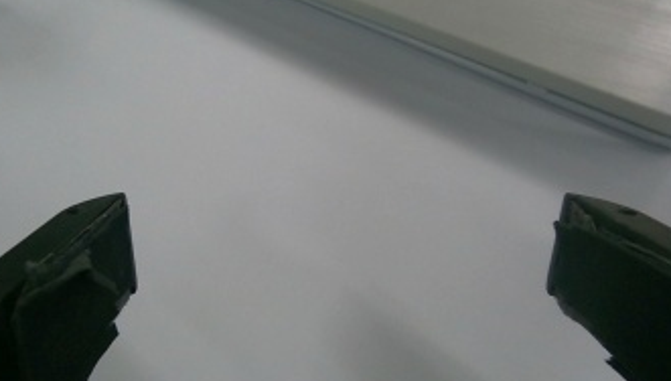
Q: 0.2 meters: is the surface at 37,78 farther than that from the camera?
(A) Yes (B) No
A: (A)
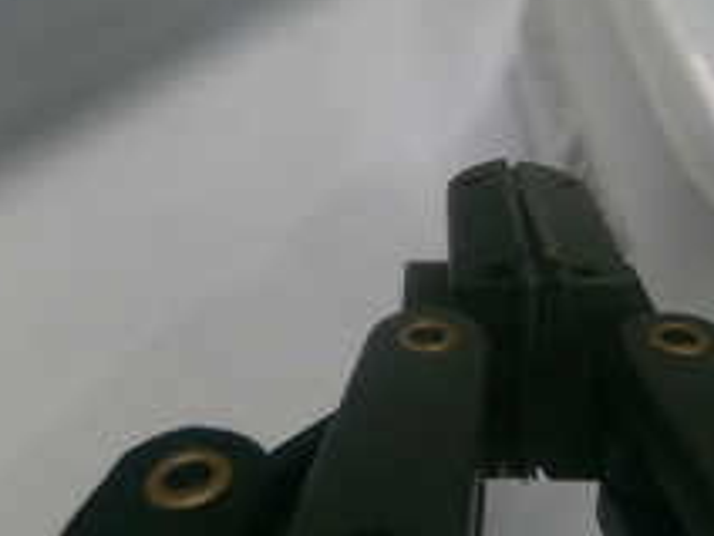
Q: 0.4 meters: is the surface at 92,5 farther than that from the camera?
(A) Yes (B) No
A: (B)
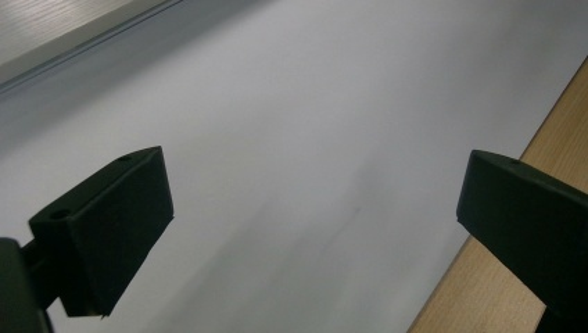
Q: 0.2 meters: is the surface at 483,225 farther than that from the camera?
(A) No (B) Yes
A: (A)
